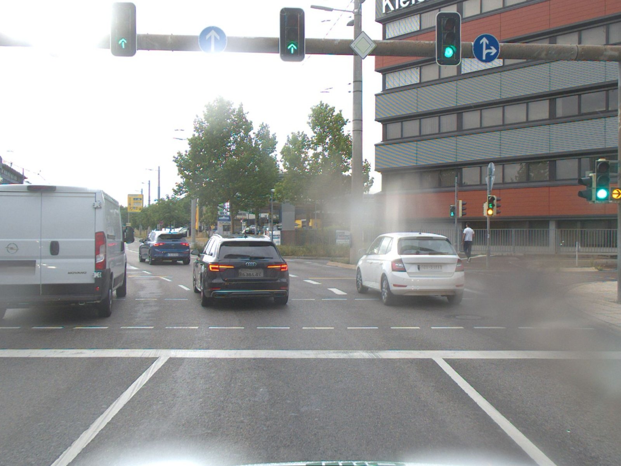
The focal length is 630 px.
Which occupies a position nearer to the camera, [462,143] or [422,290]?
[422,290]

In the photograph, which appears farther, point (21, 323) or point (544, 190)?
point (544, 190)

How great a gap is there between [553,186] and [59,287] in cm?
3744

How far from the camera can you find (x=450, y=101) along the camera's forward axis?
154 feet

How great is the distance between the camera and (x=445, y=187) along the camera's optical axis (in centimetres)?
4771

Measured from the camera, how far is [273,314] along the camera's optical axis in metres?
11.5

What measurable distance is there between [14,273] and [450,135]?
40.8 m

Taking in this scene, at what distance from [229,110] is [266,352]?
3909cm

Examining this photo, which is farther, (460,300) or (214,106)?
(214,106)

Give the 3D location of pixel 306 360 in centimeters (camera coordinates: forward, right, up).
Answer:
(739, -4, -143)

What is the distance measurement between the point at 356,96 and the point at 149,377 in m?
22.4

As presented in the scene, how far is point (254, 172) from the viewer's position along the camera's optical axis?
44.5 m

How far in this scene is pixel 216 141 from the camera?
44.4 meters

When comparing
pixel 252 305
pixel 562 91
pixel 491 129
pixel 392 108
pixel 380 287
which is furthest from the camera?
pixel 392 108

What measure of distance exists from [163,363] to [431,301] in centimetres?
737

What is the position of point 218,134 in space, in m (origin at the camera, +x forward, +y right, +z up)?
(43.21, -6.31, 6.47)

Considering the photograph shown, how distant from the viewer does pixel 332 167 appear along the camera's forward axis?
3595cm

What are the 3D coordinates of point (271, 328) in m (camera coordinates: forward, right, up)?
(10.02, -0.62, -1.45)

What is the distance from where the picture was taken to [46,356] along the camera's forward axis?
7726 millimetres

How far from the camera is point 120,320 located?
1095 cm

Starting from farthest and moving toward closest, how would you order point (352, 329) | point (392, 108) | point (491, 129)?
point (392, 108)
point (491, 129)
point (352, 329)

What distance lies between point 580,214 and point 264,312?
33700 millimetres

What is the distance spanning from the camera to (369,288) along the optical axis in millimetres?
14883
